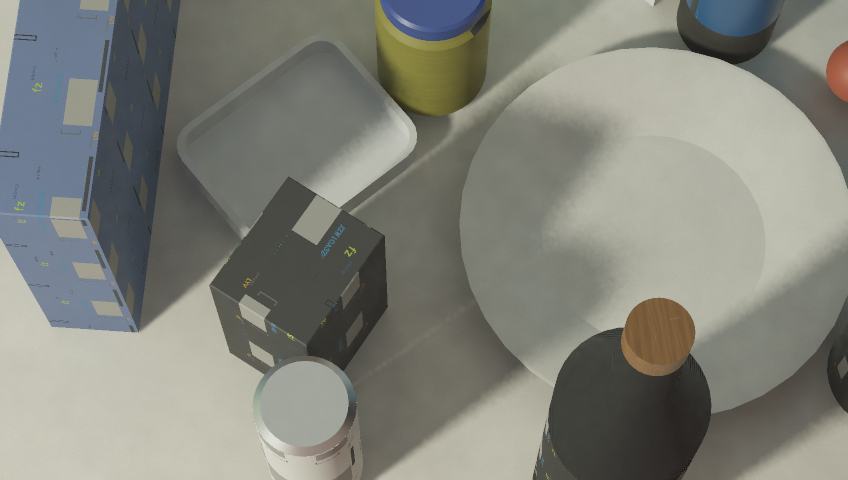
[request] Can you tell how far the can at pixel 308,421 is from the camera?
[reply] 997 millimetres
[request] Give me the direct distance from the bottle at pixel 628,402 to the can at pixel 308,421.
[reply] 184 millimetres
[request] Which one is farther, camera-wise: the bottle at pixel 628,402 or the box at pixel 301,283?
[reply] The box
[request] The tray at pixel 298,134 is how far from the camera?
[reply] 1193 millimetres
[request] How far away from the viewer does point 407,158 sit?
[reply] 1174 millimetres
[request] Please tell me whether point 630,372 or point 494,268 is farther from the camera.
[reply] Point 494,268
